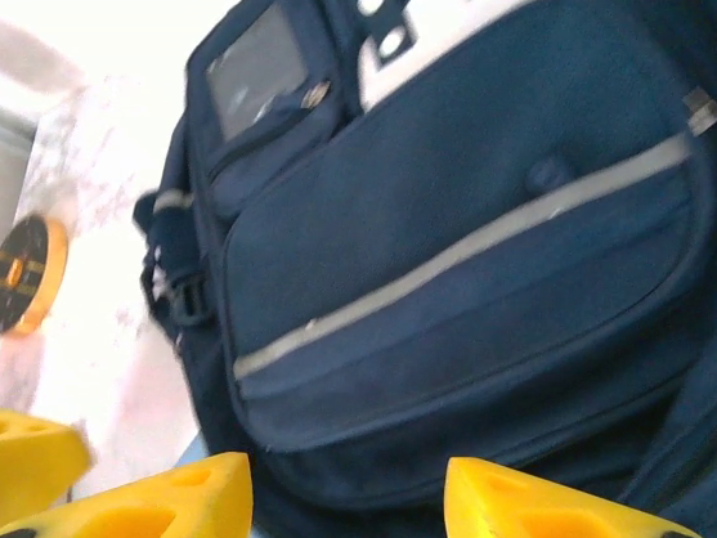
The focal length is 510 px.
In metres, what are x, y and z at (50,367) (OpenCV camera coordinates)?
(-0.330, 0.105, 0.527)

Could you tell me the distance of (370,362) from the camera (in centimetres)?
22.8

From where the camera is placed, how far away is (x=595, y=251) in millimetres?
183

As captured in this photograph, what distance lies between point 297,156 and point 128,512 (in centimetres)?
26.9

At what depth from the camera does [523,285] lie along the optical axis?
0.194m

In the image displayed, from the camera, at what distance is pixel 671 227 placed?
0.172m

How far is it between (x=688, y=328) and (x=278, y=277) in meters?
0.197

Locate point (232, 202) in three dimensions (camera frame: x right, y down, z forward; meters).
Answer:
(-0.086, -0.045, 0.343)

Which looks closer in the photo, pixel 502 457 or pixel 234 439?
pixel 502 457

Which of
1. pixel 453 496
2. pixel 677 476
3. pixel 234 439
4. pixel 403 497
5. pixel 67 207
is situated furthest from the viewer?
pixel 67 207

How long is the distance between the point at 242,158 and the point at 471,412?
237 mm

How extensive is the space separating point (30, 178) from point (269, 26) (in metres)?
0.520

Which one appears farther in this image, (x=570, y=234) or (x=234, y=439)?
(x=234, y=439)

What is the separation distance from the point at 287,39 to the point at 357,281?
0.686 feet

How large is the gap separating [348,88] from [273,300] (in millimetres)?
137

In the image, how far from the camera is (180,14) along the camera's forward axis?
22.15 inches

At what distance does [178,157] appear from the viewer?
41.0cm

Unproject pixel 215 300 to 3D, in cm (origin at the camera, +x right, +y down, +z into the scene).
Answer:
(-9.3, 2.1, 32.7)

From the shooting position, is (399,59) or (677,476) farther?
(399,59)

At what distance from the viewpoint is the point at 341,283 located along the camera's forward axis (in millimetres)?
256

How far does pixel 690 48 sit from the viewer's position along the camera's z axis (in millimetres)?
192

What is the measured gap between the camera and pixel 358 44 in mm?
318

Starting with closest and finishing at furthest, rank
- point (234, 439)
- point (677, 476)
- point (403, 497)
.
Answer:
1. point (677, 476)
2. point (403, 497)
3. point (234, 439)
